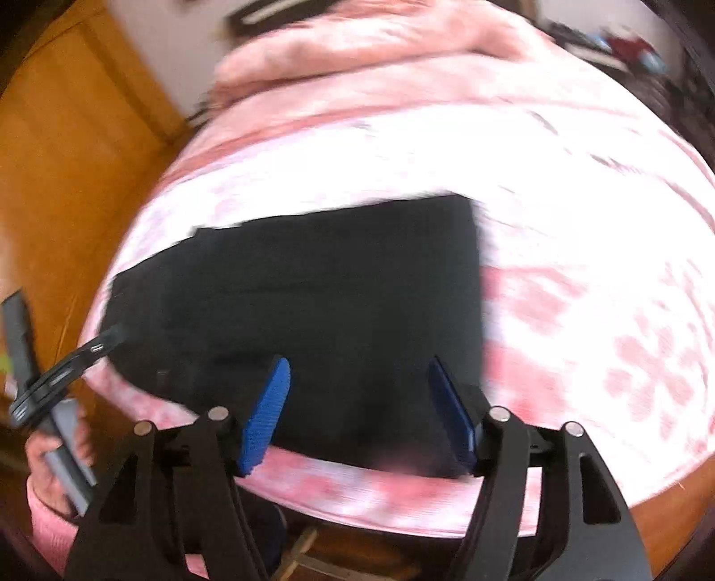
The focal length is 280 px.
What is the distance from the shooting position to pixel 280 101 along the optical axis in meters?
0.678

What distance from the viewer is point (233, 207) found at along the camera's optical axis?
411 mm

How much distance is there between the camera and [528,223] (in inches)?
9.07

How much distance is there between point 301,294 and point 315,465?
0.449 ft

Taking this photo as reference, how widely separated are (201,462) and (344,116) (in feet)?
1.864

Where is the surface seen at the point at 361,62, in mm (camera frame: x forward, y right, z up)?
(619, 7, 709)

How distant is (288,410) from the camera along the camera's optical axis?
0.195m

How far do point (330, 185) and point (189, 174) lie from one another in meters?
0.535

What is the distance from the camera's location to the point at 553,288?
193mm

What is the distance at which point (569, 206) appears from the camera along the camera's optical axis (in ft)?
0.732

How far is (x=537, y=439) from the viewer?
0.063 metres

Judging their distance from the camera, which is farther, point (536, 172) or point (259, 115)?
point (259, 115)

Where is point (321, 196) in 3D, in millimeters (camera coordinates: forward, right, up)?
(347, -50, 129)

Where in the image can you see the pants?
(322, 304)

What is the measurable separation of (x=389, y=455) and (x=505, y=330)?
5.06 inches

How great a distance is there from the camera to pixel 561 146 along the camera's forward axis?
268 millimetres

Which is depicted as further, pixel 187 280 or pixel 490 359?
pixel 187 280

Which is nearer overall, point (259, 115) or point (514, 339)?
point (514, 339)
